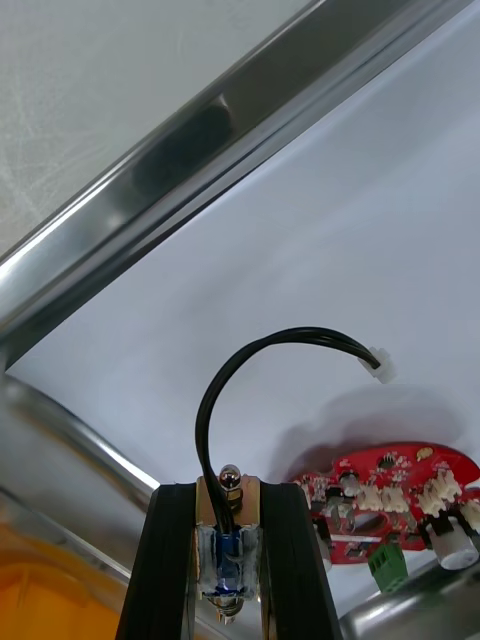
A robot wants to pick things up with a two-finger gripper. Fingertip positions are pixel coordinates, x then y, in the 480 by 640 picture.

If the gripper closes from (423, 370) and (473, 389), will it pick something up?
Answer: No

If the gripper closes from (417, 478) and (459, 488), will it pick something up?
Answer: Yes

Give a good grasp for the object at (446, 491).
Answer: [[407, 479], [464, 492]]

